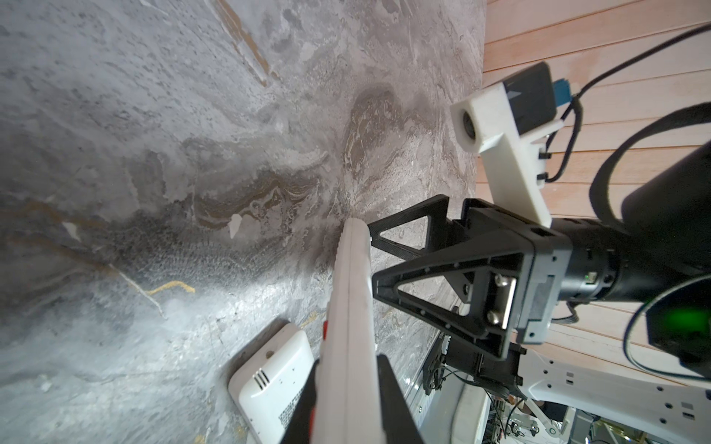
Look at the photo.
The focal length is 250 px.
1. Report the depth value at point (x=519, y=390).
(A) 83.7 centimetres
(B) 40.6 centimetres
B
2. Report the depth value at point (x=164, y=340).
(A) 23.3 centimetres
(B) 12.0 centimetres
B
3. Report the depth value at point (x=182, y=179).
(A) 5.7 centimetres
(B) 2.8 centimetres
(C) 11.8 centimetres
C
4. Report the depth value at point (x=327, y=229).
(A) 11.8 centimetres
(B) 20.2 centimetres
B
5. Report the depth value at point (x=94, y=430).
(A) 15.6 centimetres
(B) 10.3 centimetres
B
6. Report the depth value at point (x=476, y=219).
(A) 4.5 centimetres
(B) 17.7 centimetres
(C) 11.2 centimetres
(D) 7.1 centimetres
B
